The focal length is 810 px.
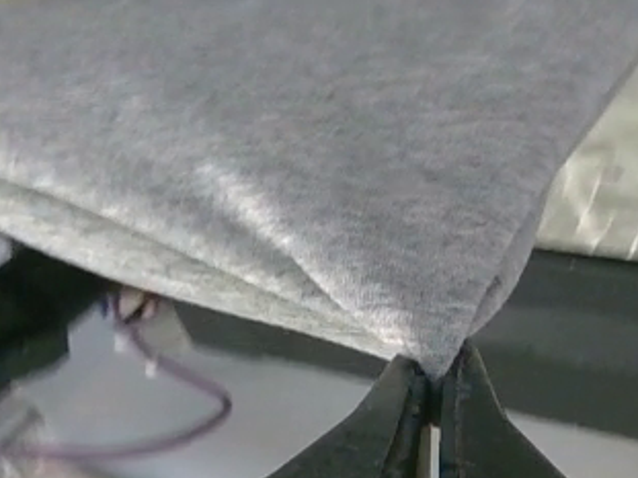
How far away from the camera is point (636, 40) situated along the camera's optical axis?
22.8 cm

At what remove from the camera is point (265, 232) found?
16.0cm

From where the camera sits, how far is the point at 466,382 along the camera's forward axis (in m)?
0.119

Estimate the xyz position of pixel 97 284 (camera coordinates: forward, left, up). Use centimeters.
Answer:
(57.6, 14.5, -3.1)

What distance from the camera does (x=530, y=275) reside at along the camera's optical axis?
388mm

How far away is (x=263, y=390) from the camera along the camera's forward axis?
597 millimetres

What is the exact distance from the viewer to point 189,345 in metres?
0.616

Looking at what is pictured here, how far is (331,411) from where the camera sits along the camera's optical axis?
0.562 metres

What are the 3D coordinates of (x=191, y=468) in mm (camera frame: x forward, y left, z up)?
(755, 112, -208)

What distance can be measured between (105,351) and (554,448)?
0.397 m

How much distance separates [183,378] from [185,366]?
1.9cm

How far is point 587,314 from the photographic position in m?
0.379

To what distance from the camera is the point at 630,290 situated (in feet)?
1.170

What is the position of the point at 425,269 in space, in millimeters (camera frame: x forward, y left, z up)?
(143, -19, -5)
